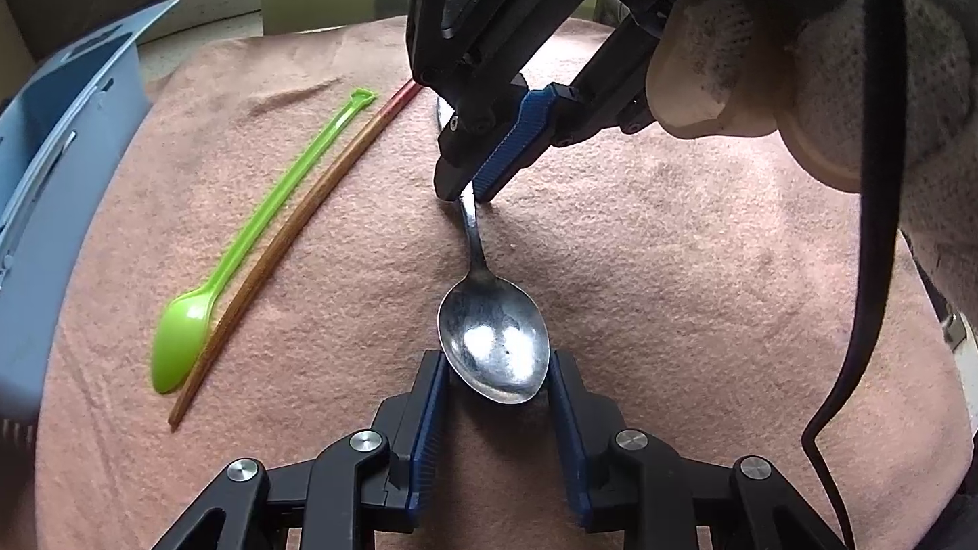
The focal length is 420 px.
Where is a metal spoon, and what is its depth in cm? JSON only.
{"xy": [493, 340], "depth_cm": 12.1}
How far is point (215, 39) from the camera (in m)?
0.311
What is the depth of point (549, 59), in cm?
23.9
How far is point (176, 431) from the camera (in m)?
0.102
